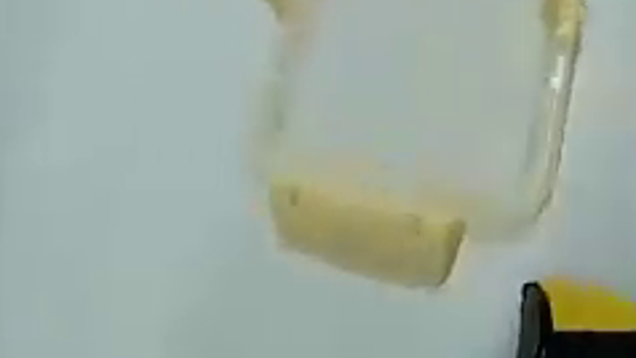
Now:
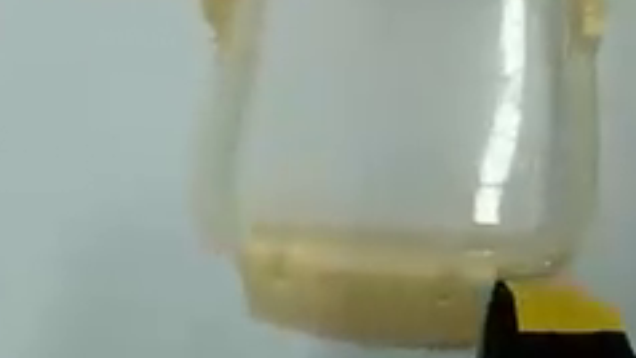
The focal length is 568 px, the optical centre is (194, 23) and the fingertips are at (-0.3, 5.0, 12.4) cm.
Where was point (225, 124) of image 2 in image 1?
[278, 87]
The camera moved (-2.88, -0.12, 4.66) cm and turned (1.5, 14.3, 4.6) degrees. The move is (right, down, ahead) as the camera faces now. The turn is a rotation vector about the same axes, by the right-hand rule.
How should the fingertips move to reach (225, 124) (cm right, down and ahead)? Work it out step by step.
Match in image 1: (278, 87)
Lens distortion: small
Corrected for the turn = (278, 87) rotated by (-1.5, -14.3, -4.6) degrees = (141, 100)
Parallax in x = 141 - 225 = -84 px
Pixels from centre = 141 - 194 = -53 px
Depth = (focal length × move right - pixels from centre × move ahead) / parallax = (568 × (-2.88) - (-53) × 4.66) / (-84) = (-1635.84 - (-246.98)) / (-84) = -1388.86 / (-84) = 16.5 cm
Right of the camera = (x - centre x) × depth / focal length = (225 - 194) × 16.5 / 568 = 0.9 cm
Down from the camera = (y - centre y) × depth / focal length = (124 - 23) × 16.5 / 568 = 2.9 cm
From the fingertips = (right, down, depth) - fingertips = (0.9, 2.9, 16.5) - (-0.3, 5.0, 12.4) = (1.2, -2.1, 4.1) cm
Would closing now pinch that exact spot? no
